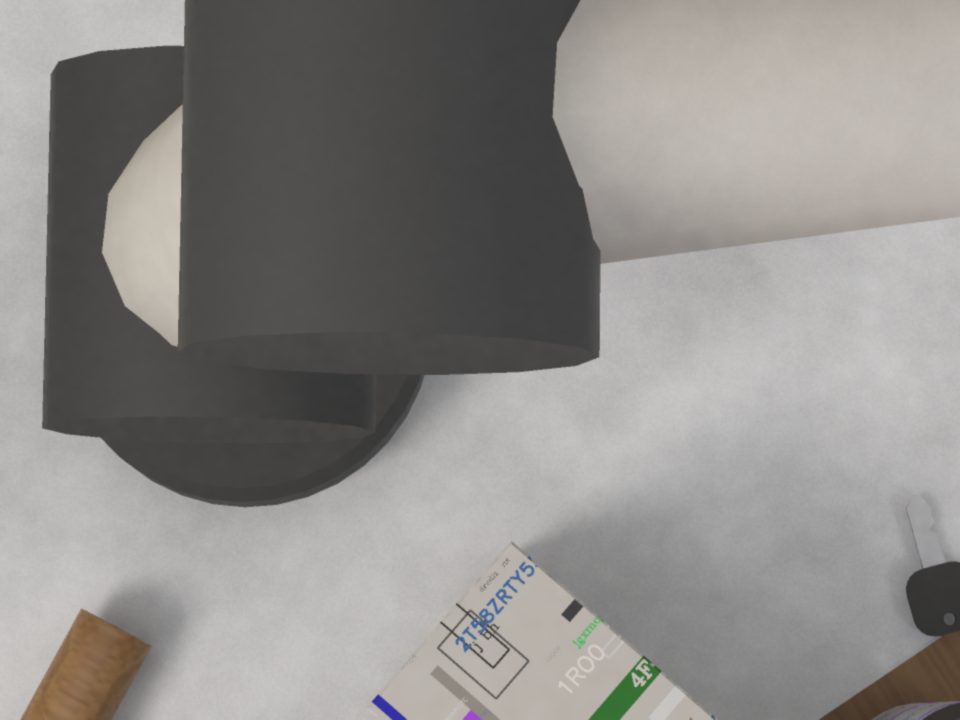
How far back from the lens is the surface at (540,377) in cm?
114.9 cm.
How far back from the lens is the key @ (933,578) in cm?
114.0 cm.
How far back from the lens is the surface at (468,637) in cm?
104.6 cm.
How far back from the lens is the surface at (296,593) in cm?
114.2 cm.
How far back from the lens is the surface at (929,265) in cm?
115.3 cm.
